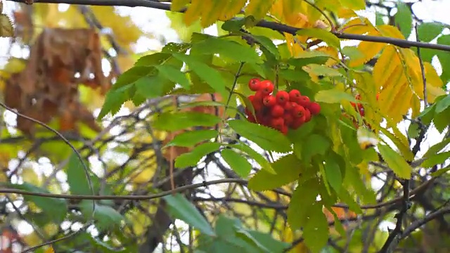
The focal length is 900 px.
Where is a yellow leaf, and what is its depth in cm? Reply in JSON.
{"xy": [385, 66], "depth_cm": 78.5}
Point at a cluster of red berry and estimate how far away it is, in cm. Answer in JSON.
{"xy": [279, 107], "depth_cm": 66.1}
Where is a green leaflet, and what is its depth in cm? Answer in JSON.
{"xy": [261, 135], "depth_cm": 64.3}
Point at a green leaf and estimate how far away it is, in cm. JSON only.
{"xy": [184, 120], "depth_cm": 65.4}
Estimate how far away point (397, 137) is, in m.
0.698
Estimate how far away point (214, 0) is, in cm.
66.8
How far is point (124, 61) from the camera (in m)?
1.123
